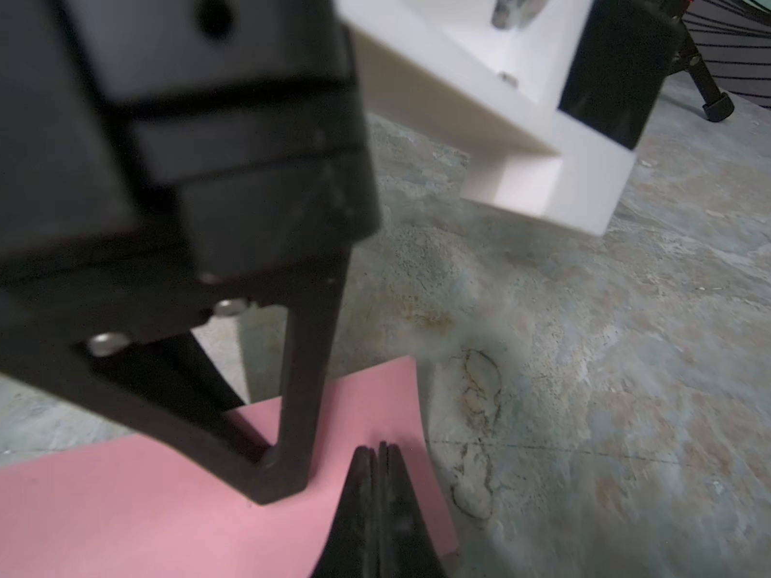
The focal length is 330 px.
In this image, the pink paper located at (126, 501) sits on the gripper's left.
